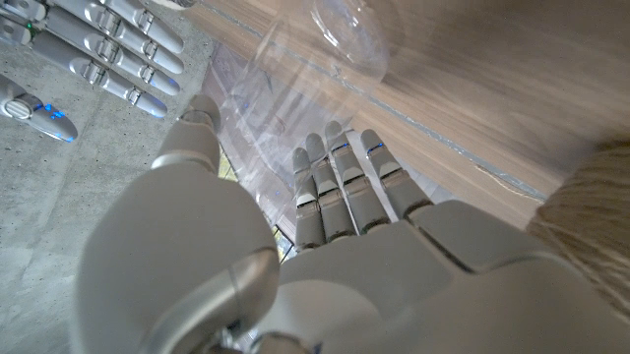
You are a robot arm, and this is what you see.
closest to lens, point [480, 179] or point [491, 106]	point [491, 106]
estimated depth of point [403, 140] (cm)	31.8
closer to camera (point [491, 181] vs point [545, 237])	point [545, 237]
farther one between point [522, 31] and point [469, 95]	point [469, 95]
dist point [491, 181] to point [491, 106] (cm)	14.7
